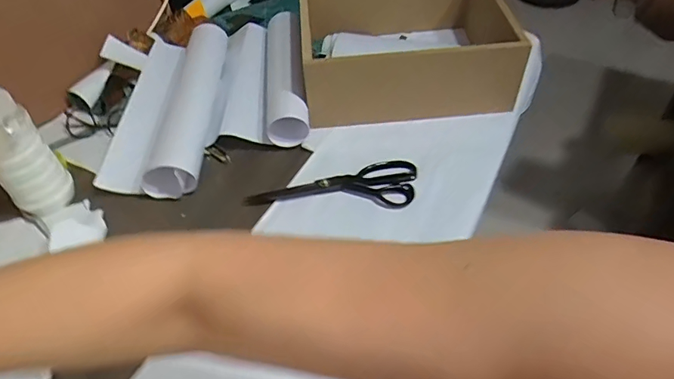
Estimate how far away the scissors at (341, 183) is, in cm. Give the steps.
Edge pixels: (245, 198), (414, 197)
True size across the line of sight ≈ 24.4 cm
Size in the image = √((414 − 245)² + (198 − 197)²) = 169 px
Focal length ≈ 470 px
Distance from the camera = focal length × true size ÷ size in the image = 470 × 24.4 ÷ 169 = 67.9 cm
